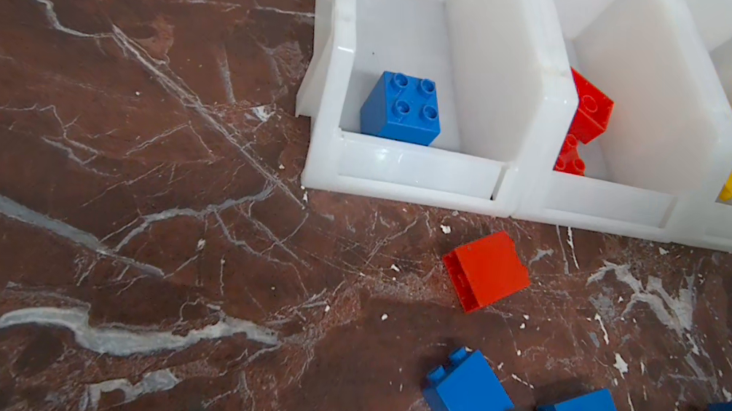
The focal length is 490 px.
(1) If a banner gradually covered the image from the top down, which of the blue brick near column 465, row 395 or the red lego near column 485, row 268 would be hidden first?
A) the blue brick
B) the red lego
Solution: B)
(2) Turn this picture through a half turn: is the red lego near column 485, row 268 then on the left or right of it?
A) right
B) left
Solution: B)
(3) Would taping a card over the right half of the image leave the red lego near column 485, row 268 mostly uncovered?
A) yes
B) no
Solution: B)
